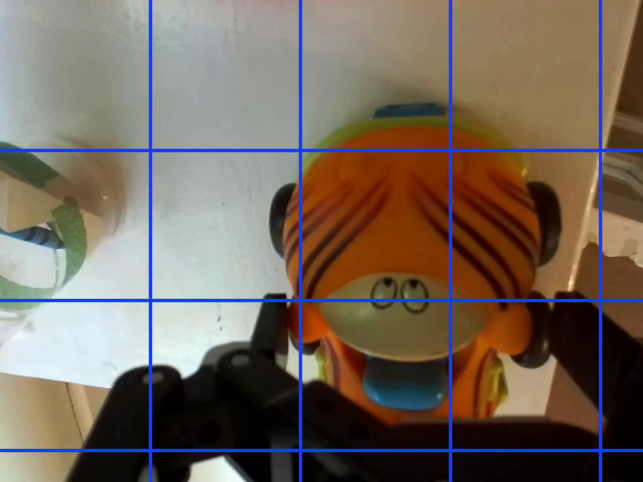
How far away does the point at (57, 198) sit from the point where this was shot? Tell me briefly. 0.181 metres.
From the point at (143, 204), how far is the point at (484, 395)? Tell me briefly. Straight line: 0.158 metres.
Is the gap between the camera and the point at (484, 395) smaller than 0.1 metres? Nope
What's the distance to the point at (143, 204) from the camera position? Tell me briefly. Its depth is about 0.216 metres.
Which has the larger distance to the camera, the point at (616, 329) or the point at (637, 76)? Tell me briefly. The farther one is the point at (637, 76).
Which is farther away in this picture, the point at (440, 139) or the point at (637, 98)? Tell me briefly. That would be the point at (637, 98).
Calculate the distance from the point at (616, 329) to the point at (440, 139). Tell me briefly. Somewhere around 0.069 metres.
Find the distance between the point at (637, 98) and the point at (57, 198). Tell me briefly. I'd say 1.257 metres.
